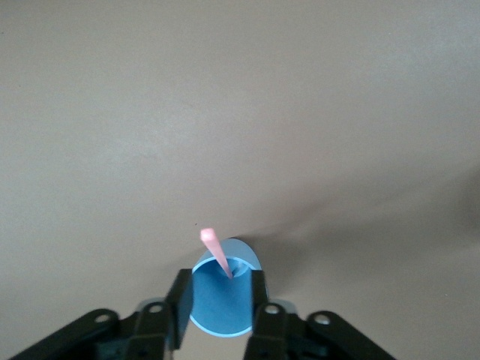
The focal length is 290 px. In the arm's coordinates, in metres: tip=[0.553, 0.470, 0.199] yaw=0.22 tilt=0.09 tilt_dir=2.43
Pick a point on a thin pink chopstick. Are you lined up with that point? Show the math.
Thin pink chopstick: at (216, 253)
Going straight down, the gripper lands at: (240, 221)
Error right in the image ≈ -0.011 m
Error up in the image ≈ 0.000 m
Image right, in the arm's axes = (cos(yaw), sin(yaw)) = (cos(0.22), sin(0.22)) = (0.976, 0.218)
Image up, in the arm's axes = (-sin(yaw), cos(yaw)) = (-0.218, 0.976)
Move = error right * image right + error up * image up = -0.011 * (0.976, 0.218) + 0.000 * (-0.218, 0.976) = (-0.011, -0.002) m
Goal = tip + move = (0.553, 0.470) + (-0.011, -0.002) = (0.542, 0.468) m
Length of the move = sqrt((-0.011)^2 + (-0.002)^2) = 0.011 m
Lined up (within 0.02 m)? 0.011 < 0.02, so yes
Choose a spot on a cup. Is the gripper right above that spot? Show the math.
Cup: at (220, 303)
Going straight down, the gripper lands at: (240, 221)
Error right in the image ≈ -0.019 m
Error up in the image ≈ -0.078 m
Image right, in the arm's axes = (cos(yaw), sin(yaw)) = (cos(0.22), sin(0.22)) = (0.976, 0.218)
Image up, in the arm's axes = (-sin(yaw), cos(yaw)) = (-0.218, 0.976)
Move = error right * image right + error up * image up = -0.019 * (0.976, 0.218) + (-0.078) * (-0.218, 0.976) = (-0.002, -0.080) m
Goal = tip + move = (0.553, 0.470) + (-0.002, -0.080) = (0.551, 0.390) m
Length of the move = sqrt((-0.002)^2 + (-0.080)^2) = 0.080 m
Lined up (within 0.02 m)? 0.080 >= 0.02, so no
